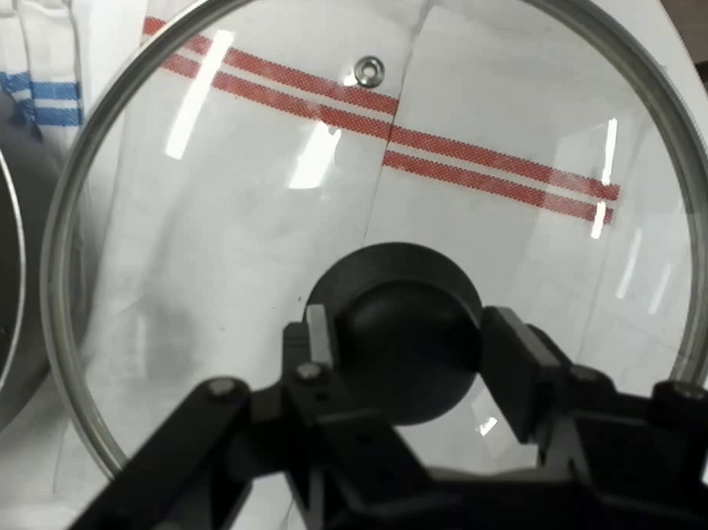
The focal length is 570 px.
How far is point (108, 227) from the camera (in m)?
0.32
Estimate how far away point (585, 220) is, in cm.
33.4
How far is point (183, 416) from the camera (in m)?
0.11
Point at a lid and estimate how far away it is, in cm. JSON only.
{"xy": [465, 128], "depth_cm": 32.6}
